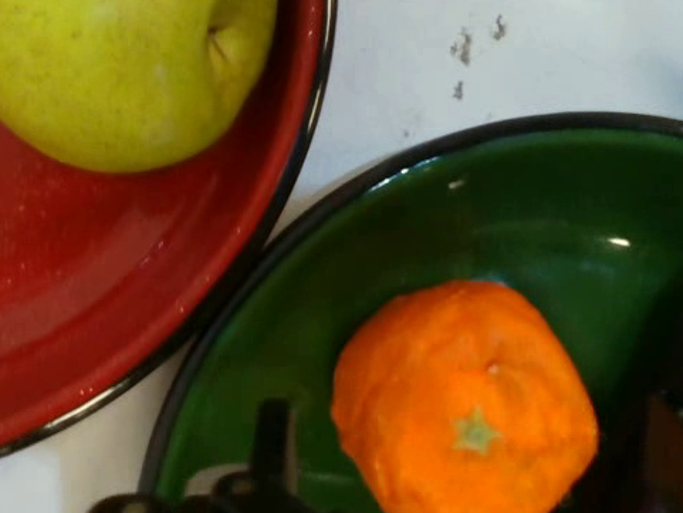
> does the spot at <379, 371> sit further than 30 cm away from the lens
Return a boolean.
false
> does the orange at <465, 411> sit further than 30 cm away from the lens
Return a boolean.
false
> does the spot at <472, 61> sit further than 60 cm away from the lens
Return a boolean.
false
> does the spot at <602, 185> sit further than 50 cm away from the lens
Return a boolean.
false
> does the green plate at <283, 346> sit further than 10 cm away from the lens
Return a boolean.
true
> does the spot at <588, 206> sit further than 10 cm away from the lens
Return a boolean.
true
